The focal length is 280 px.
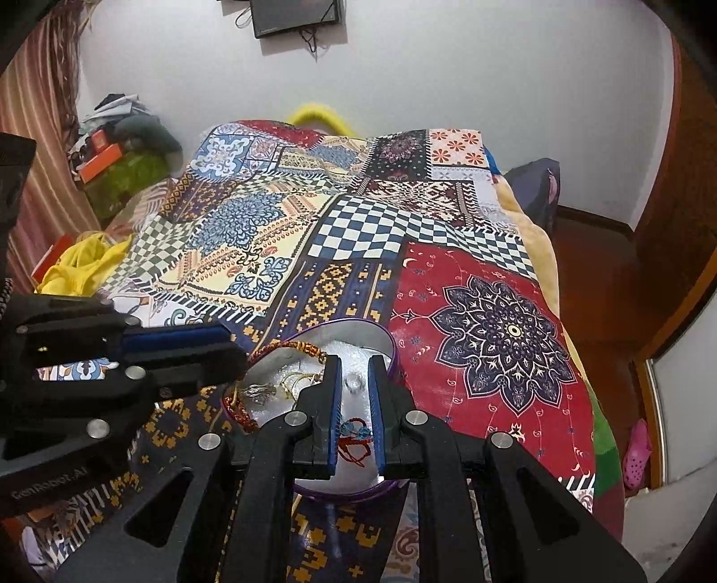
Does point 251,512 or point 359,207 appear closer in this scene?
point 251,512

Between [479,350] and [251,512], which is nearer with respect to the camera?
[251,512]

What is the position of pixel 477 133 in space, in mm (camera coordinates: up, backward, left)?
(393, -530, -306)

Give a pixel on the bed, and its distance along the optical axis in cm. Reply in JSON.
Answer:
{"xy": [470, 287], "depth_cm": 20.3}

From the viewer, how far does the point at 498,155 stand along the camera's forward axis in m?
1.11

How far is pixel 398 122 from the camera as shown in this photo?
1.11m

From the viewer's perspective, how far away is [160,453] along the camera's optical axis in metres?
0.14

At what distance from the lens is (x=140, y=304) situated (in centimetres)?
23.6

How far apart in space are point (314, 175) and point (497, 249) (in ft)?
1.14

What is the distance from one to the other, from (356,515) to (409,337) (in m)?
0.12

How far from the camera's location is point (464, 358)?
0.16m

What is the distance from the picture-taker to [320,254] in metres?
0.26

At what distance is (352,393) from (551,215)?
1.33m

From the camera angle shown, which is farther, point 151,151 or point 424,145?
point 151,151

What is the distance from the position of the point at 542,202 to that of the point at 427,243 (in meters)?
1.10

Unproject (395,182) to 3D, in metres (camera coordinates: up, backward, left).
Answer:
(0.232, -0.523, -0.091)

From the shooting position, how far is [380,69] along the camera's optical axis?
0.92 meters

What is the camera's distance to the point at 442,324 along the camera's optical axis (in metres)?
0.18
